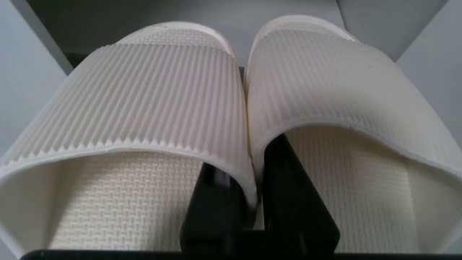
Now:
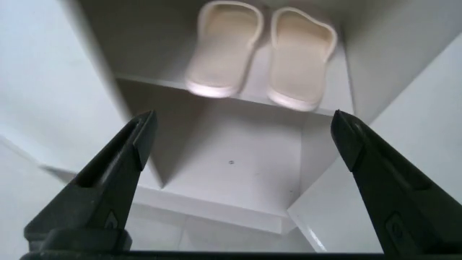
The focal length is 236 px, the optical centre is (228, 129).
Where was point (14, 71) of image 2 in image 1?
out of view
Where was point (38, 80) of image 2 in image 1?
out of view
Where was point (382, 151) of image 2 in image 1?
on the gripper
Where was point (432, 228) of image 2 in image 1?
on the gripper
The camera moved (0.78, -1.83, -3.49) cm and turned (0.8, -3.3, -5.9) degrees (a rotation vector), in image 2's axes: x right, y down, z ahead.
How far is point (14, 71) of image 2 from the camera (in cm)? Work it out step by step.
Same point in image 1: out of view, so can't triangulate
Depth by eye ≈ 24.1 cm
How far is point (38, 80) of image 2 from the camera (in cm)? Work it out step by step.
Same point in image 1: out of view, so can't triangulate
Depth by eye ≈ 24.5 cm
